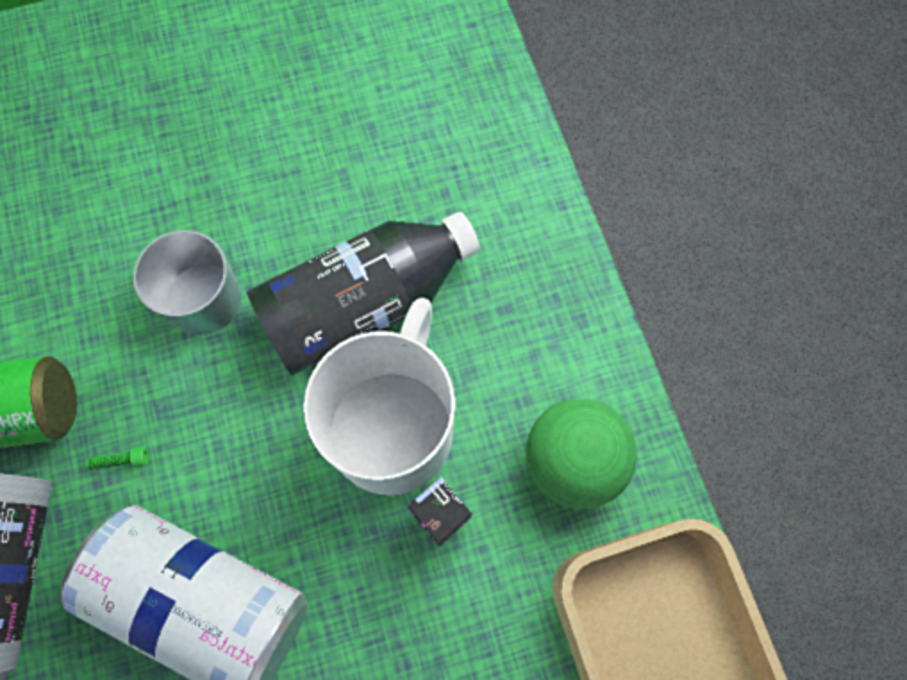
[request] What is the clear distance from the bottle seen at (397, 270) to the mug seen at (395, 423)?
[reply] 7 millimetres
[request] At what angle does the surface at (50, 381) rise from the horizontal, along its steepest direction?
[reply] 89°
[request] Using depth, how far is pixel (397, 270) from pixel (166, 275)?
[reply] 165 millimetres
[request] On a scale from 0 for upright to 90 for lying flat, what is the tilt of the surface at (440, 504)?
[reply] 90°
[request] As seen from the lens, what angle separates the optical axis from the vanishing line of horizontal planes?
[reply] 73°
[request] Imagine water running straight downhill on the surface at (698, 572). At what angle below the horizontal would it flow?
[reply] 0°
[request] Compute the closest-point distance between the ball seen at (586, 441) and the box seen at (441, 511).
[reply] 44 millimetres
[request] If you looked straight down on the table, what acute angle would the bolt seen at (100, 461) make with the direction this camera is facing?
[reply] 80°
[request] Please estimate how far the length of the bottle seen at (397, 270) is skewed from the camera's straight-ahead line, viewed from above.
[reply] 59°
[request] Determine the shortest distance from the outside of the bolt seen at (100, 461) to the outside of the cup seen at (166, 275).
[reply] 80 millimetres
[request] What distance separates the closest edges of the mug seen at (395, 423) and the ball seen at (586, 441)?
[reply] 46 millimetres
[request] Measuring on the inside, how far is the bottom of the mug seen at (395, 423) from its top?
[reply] 90 millimetres
